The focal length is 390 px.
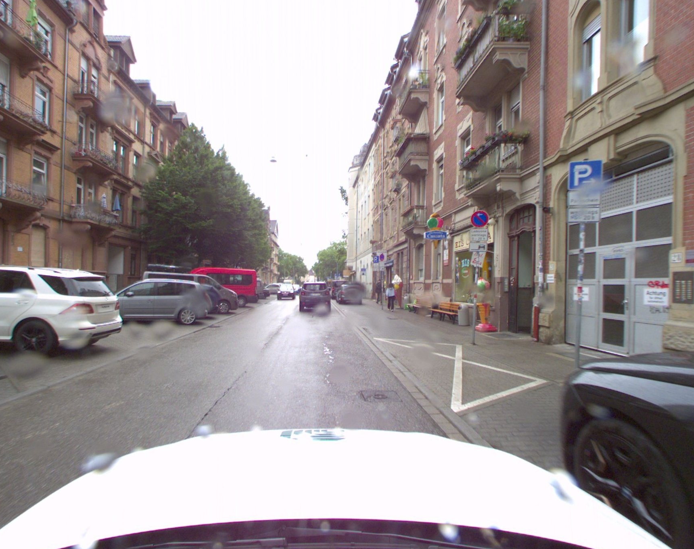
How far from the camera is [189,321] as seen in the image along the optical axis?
13.9 metres

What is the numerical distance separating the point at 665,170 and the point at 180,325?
1351 centimetres

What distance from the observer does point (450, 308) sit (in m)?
16.6

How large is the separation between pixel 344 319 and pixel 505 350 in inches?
324

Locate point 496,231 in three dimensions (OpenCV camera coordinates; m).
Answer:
(4.64, -1.33, 12.96)

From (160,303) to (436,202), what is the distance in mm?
12936

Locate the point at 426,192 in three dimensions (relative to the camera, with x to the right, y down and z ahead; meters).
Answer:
(4.06, -4.23, 21.10)

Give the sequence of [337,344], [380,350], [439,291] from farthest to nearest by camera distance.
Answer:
[439,291]
[337,344]
[380,350]

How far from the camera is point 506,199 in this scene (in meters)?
12.4

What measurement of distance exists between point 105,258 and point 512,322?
82.1 ft

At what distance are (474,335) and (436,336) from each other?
1.08m

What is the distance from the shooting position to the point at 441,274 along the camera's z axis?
59.5ft

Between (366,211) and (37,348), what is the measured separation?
129 ft

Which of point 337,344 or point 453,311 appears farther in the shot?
point 453,311

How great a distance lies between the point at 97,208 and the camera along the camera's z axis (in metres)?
21.8

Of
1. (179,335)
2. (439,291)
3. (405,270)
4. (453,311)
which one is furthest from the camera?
(405,270)

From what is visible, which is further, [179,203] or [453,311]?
[179,203]

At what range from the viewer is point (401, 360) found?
303 inches

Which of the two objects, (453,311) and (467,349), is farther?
(453,311)

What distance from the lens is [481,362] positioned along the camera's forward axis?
7.57 meters

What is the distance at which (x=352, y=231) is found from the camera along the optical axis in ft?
192

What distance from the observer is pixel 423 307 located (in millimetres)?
18744

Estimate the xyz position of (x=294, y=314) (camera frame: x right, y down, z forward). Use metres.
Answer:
(-2.64, 1.98, 19.14)
